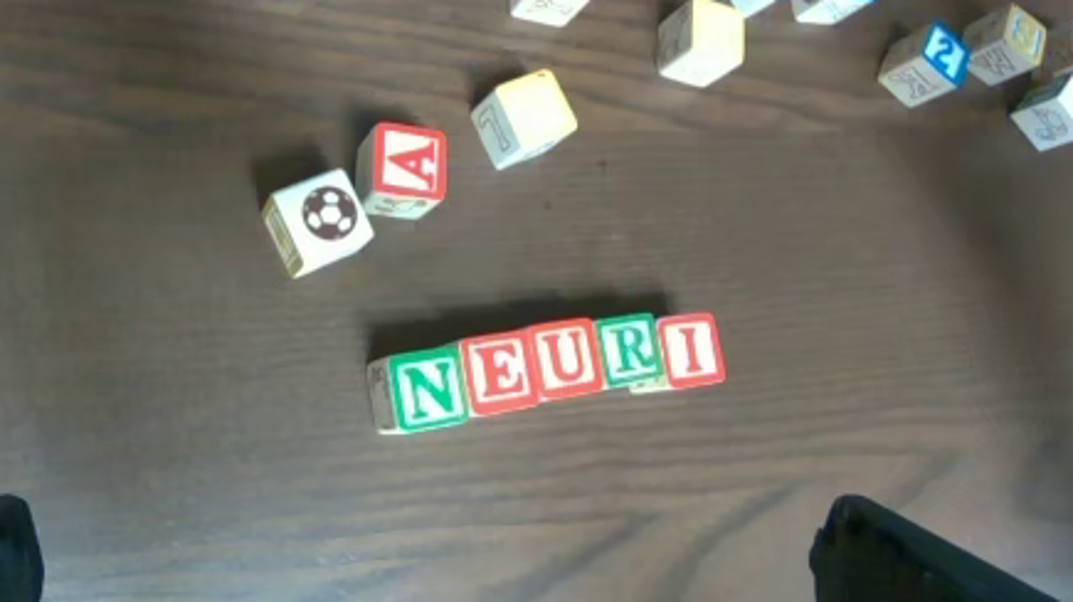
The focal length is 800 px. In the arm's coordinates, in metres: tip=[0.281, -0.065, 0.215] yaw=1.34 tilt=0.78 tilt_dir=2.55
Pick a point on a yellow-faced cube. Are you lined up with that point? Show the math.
Yellow-faced cube: at (701, 28)
Spot straight below the gripper: (216, 494)
Gap right in the image: about 0.208 m
Gap up in the image: about 0.217 m
Image right, in the arm's axes = (cos(yaw), sin(yaw)) = (cos(1.34), sin(1.34)) = (0.229, 0.973)
Image up, in the arm's axes = (-sin(yaw), cos(yaw)) = (-0.973, 0.229)
Move = gap right * image right + gap up * image up = 0.208 * (0.229, 0.973) + 0.217 * (-0.973, 0.229) = (-0.164, 0.252) m
New position = tip + move = (0.281, -0.065) + (-0.164, 0.252) = (0.117, 0.187) m
Length of the move = sqrt((-0.164)^2 + 0.252^2) = 0.301 m
Lined up (within 0.02 m)? 0.301 >= 0.02, so no
